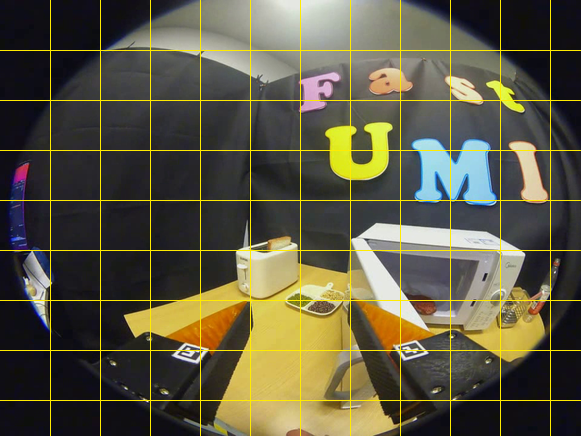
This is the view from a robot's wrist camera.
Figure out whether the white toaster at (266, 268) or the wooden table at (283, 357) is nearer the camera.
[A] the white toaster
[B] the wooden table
[B] the wooden table
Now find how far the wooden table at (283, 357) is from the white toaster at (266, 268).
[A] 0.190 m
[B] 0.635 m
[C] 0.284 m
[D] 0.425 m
[C] 0.284 m
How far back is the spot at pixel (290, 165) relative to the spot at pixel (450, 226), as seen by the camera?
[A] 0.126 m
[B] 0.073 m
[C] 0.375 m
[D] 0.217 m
[C] 0.375 m
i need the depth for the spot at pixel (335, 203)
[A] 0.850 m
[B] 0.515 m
[A] 0.850 m
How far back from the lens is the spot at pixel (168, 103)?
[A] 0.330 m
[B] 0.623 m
[B] 0.623 m
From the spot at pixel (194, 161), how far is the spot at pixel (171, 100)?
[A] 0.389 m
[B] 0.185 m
[A] 0.389 m
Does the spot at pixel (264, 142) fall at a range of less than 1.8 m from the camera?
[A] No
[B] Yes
[B] Yes
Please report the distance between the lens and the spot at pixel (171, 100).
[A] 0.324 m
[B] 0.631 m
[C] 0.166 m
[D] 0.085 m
[B] 0.631 m
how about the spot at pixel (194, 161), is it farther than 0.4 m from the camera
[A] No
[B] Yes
[B] Yes
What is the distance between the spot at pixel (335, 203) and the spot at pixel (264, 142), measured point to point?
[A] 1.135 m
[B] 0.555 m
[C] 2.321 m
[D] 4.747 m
[B] 0.555 m
